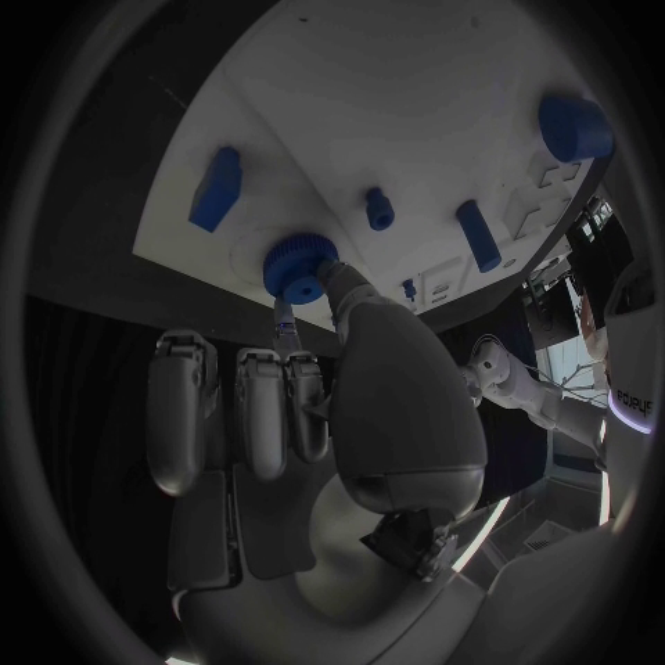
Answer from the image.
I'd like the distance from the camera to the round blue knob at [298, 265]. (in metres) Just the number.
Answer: 0.124
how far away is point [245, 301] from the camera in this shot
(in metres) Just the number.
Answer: 0.183
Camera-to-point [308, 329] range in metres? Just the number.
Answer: 0.284
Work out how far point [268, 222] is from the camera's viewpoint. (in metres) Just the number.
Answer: 0.104
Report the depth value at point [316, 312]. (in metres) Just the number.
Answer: 0.236
